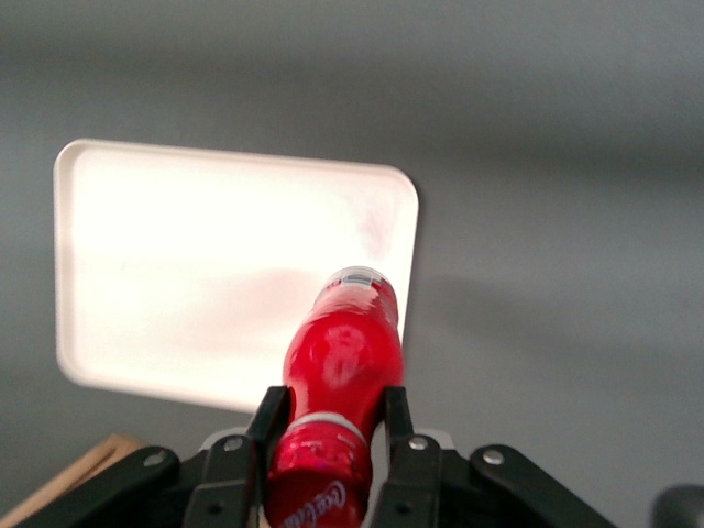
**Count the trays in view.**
Just one.

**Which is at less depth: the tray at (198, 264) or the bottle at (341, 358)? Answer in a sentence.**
The bottle is nearer.

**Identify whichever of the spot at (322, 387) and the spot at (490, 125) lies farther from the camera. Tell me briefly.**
the spot at (490, 125)

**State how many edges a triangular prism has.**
A triangular prism has nine edges.

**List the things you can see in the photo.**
I can see a red bottle, a pale rectangular tray, black gripper jaws, part of a tan object at the lower left, and a grey surface.

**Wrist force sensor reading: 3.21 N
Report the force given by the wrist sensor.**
The wrist sensor reads a force of 3.21 N.

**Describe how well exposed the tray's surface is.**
Overexposed, almost washed-out white.

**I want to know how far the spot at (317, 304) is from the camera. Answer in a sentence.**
It's roughly 20.3 centimetres from the lens.

